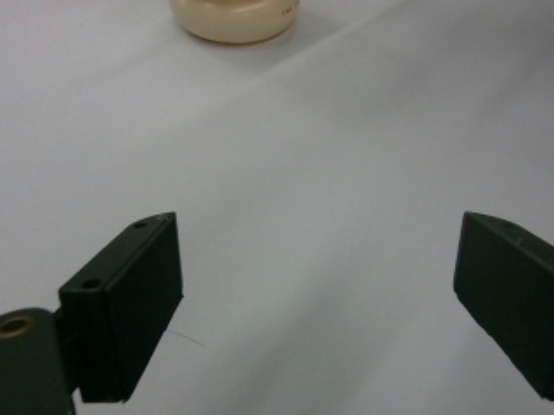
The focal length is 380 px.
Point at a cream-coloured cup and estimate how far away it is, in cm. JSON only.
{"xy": [234, 19], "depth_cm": 26.9}
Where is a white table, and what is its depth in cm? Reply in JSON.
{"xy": [338, 156], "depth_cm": 22.7}
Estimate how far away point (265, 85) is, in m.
0.265
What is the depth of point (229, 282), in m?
0.175
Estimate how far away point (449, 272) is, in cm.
18.4
